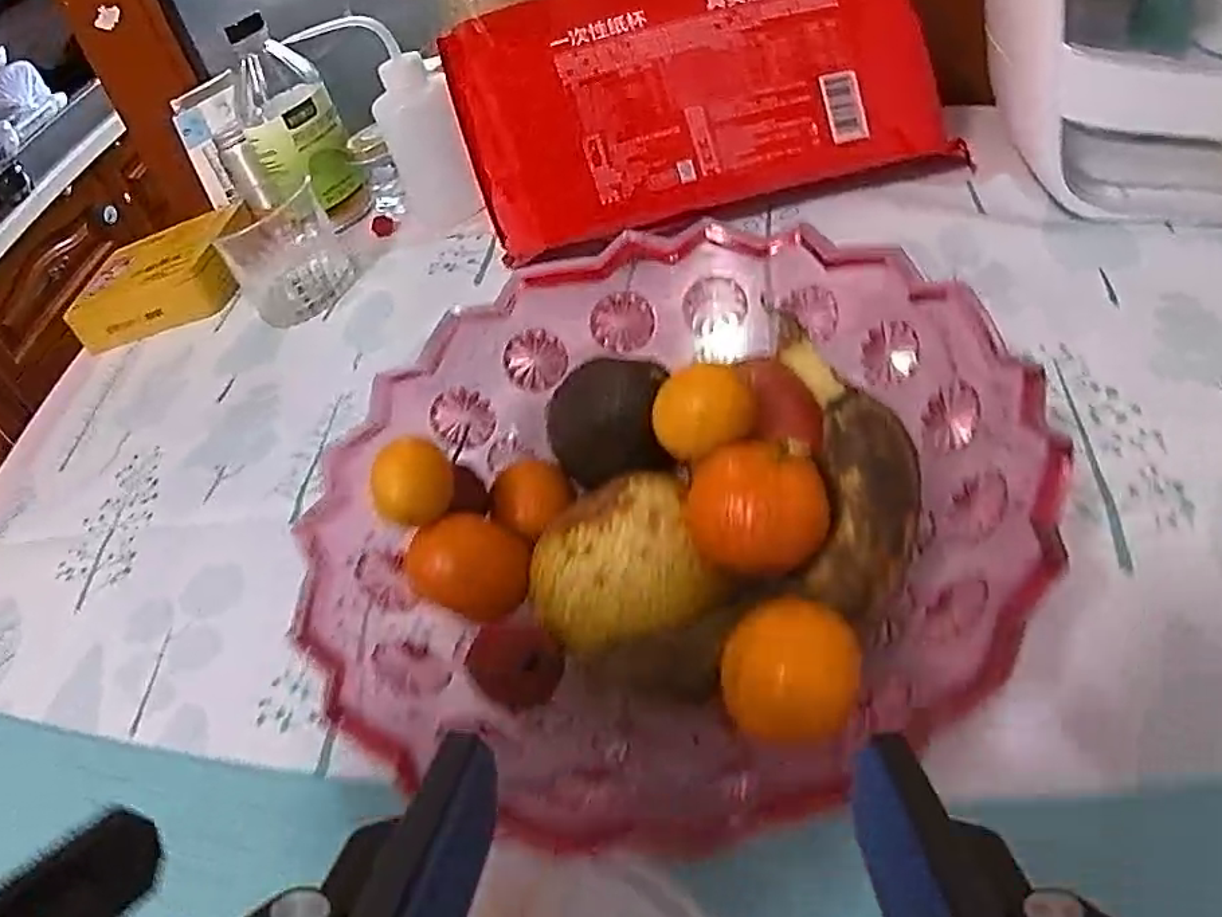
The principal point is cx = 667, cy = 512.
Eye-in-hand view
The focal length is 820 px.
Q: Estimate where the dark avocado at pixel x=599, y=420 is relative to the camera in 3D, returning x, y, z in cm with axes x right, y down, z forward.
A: (-2.7, -4.2, 29.6)
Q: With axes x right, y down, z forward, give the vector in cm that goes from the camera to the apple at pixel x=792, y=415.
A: (4.2, -4.2, 28.4)
